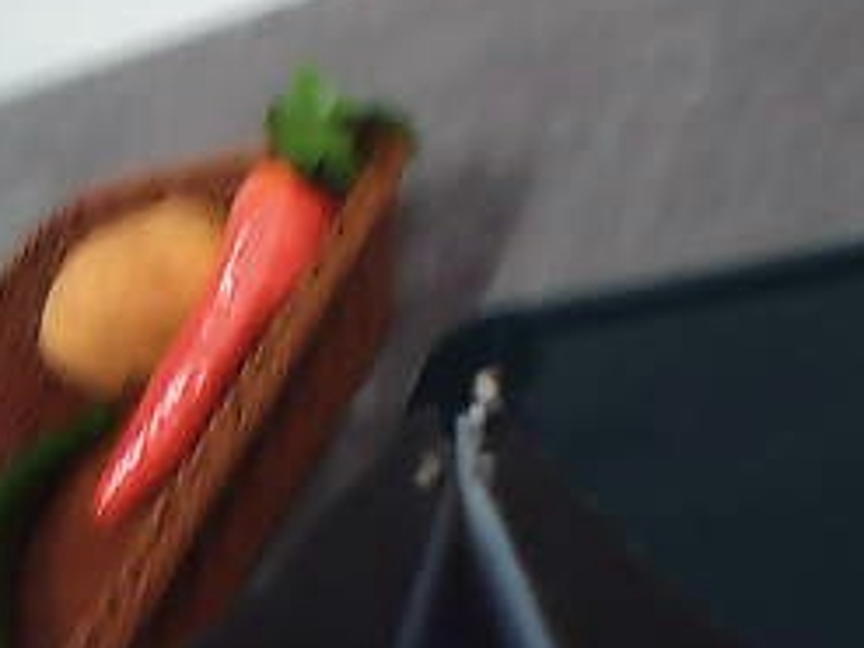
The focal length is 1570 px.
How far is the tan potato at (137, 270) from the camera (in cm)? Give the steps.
Actual size ~ 8.3 cm
Opposite edges: (66, 377), (187, 197)
Size in pixels = sqrt((187 - 66)**2 + (377 - 197)**2) = 217 px
Depth = focal length * actual size / size in pixels = 1570 * 8.3 / 217 = 60.1 cm
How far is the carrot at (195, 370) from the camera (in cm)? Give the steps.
Actual size ~ 16.8 cm
Opposite edges: (117, 521), (339, 96)
Size in pixels = sqrt((339 - 117)**2 + (521 - 96)**2) = 479 px
Depth = focal length * actual size / size in pixels = 1570 * 16.8 / 479 = 55.1 cm
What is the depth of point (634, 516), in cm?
45.4
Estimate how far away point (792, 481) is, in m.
0.435
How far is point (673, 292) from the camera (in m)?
0.527
